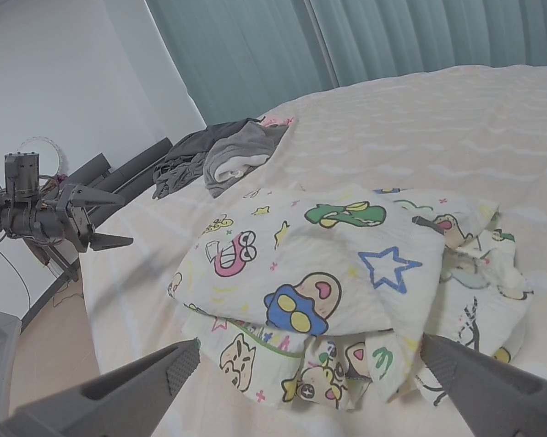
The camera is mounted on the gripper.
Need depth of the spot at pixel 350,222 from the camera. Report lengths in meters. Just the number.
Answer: 0.144
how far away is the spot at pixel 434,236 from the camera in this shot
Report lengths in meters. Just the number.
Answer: 0.116
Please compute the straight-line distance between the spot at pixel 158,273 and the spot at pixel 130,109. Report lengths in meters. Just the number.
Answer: 2.381
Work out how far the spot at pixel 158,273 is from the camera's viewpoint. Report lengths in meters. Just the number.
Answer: 0.359
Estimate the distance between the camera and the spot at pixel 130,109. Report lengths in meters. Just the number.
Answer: 2.048
